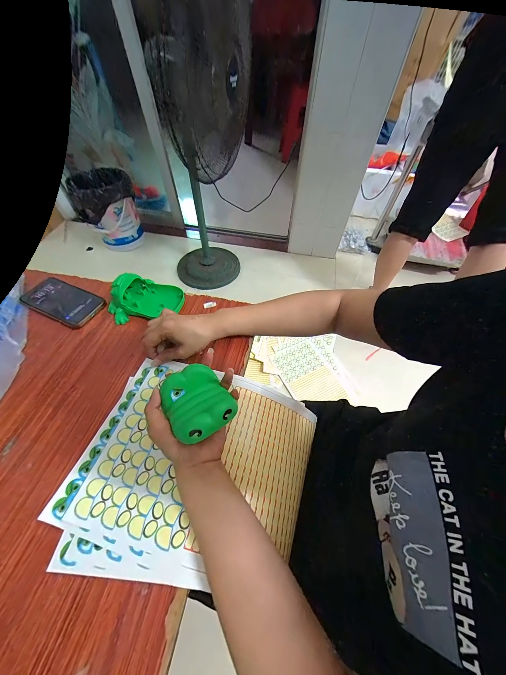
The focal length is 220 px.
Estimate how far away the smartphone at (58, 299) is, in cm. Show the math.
Edge pixels: (20, 298), (106, 304)
Actual size across the view ≈ 17.0 cm
Size in pixels = √((106 - 20)² + (304 - 298)²) = 86 px
Distance from the camera = focal length · actual size / size in pixels = 220 · 17.0 / 86 = 43.5 cm
